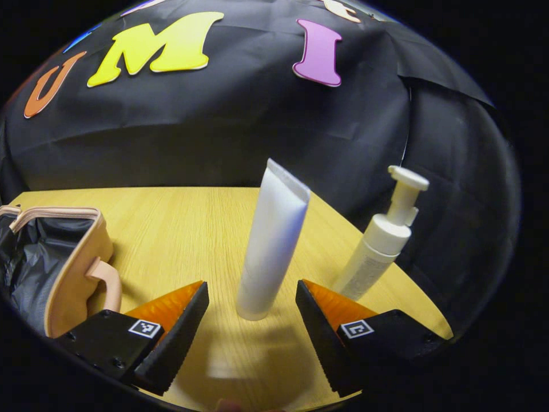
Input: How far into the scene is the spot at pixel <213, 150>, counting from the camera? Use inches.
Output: 15.1
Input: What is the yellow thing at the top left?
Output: A letter M
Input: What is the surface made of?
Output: Light-coloured wood
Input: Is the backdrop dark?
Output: Yes, the backdrop is black.
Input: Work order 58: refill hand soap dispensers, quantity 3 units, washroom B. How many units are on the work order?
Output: 3 units
